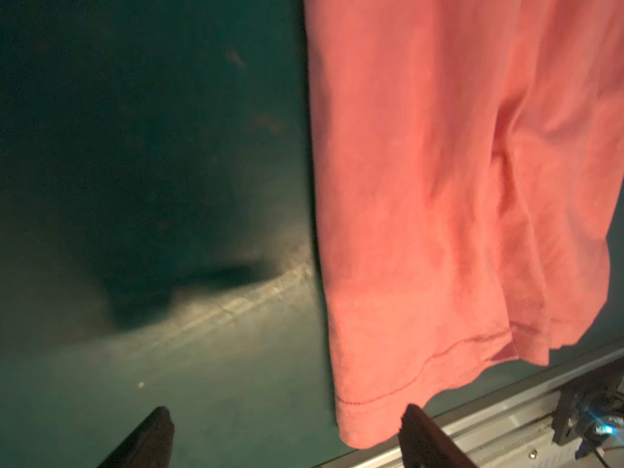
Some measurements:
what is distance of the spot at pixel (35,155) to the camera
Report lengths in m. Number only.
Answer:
0.09
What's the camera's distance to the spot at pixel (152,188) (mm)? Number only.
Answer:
107
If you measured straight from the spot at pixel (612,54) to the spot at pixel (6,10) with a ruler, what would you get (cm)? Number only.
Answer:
26
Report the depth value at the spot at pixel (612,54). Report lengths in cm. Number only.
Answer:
17
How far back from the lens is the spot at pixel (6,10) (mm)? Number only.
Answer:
78
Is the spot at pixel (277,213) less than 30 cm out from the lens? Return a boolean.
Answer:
true
